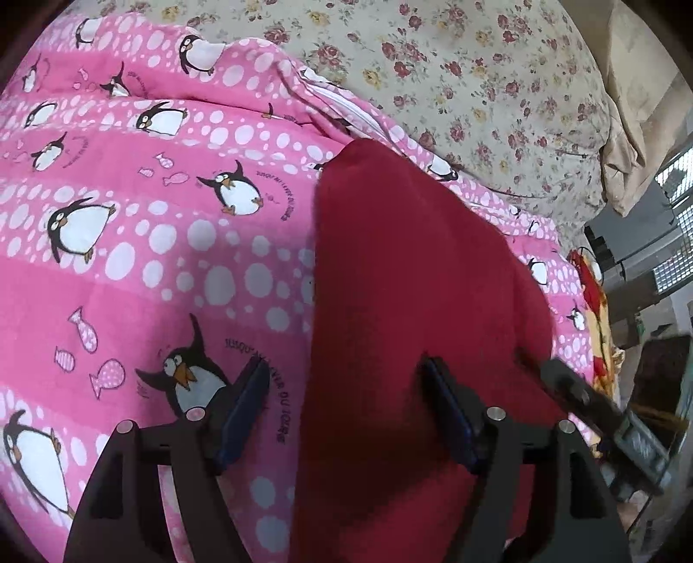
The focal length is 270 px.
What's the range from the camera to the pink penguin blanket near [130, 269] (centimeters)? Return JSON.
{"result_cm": 10.8}
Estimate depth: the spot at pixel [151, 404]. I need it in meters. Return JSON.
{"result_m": 0.089}
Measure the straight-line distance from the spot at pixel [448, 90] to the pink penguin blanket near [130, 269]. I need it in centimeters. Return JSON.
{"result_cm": 40.0}
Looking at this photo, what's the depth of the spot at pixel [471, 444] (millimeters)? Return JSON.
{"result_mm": 66}
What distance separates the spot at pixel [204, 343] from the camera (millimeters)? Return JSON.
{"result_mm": 117}
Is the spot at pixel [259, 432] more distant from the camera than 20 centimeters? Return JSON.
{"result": false}
